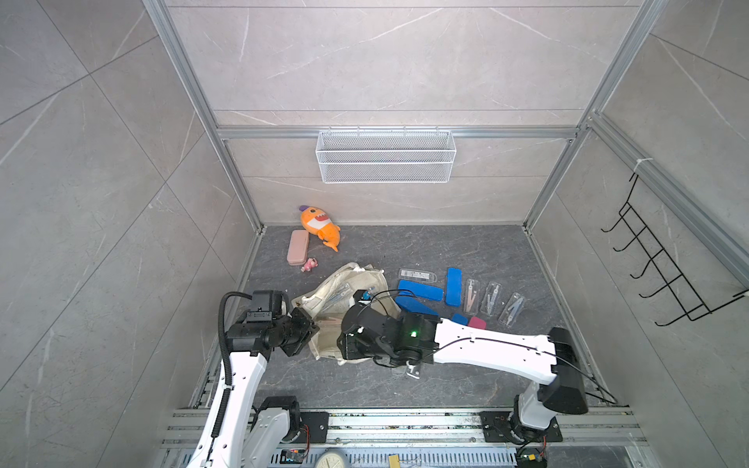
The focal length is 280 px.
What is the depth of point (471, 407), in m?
0.794
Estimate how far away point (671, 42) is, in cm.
67.3
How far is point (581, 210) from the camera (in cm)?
96.9
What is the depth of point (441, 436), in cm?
74.3
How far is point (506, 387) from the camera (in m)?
0.821
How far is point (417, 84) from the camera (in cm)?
83.1
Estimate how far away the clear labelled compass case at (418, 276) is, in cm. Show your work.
Edges: (400, 276), (437, 276)
Actual span ≈ 13.9 cm
Span in the image = 437 − 400 = 37 px
Distance from the camera = focal length × actual span ÷ span in the image = 280 × 13.9 ÷ 37 = 105.2 cm
